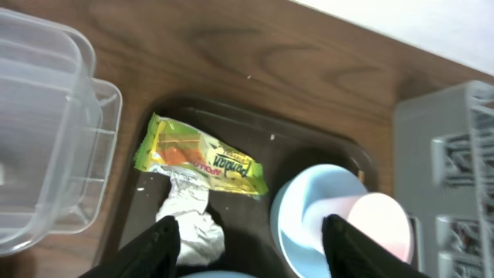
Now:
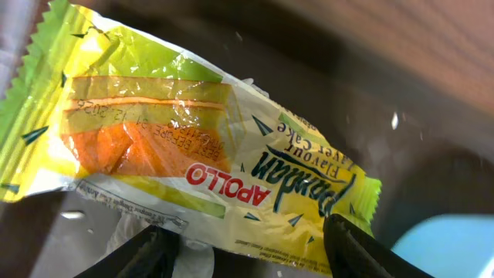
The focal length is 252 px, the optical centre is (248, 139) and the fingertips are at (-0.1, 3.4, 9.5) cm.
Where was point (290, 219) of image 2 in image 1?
[231, 179]
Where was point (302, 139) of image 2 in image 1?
[228, 149]
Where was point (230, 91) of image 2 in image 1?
[200, 135]
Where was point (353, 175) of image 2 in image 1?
[250, 161]
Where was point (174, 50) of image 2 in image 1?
[183, 124]
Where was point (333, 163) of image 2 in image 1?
[240, 157]
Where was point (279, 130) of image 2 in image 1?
[219, 147]
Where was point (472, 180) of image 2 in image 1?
[318, 160]
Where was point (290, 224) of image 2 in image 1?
[232, 180]
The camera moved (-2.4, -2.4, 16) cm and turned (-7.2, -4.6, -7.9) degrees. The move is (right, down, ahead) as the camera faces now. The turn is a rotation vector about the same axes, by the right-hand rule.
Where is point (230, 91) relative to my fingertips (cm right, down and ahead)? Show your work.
In image 1: (200, 135)
Lens distortion: small, but there's too little parallax to triangulate reliably
Depth ≈ 7.6 cm
Right of the camera = (x - centre x) × depth / focal length = (230 - 248) × 7.6 / 252 = -0.5 cm
Down from the camera = (y - centre y) × depth / focal length = (91 - 139) × 7.6 / 252 = -1.4 cm
Offset = (right, down, depth) - fingertips = (-0.5, -1.4, 7.6) - (-0.1, 3.4, 9.5) = (-0.4, -4.8, -1.9) cm
Between the fingers? no
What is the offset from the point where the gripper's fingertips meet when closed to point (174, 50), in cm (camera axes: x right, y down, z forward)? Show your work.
In image 1: (183, 124)
Lens distortion: small
With the camera's turn undone = (183, 124) rotated by (7.2, 4.6, 7.9) degrees = (208, 85)
Shift in y = 85 - 50 = 35 px
Pixels from centre = 85 - 139 = -54 px
Depth = (focal length × move down - pixels from centre × move ahead) / shift = (252 × (-2.4) - (-54) × 16) / 35 = (-604.8 - (-864)) / 35 = 259.2 / 35 = 7.4 cm
Right of the camera = (x - centre x) × depth / focal length = (174 - 248) × 7.4 / 252 = -2.2 cm
Down from the camera = (y - centre y) × depth / focal length = (50 - 139) × 7.4 / 252 = -2.6 cm
Offset = (right, down, depth) - fingertips = (-2.2, -2.6, 7.4) - (-0.1, 3.4, 9.5) = (-2.1, -6.0, -2.1) cm
Between the fingers? no
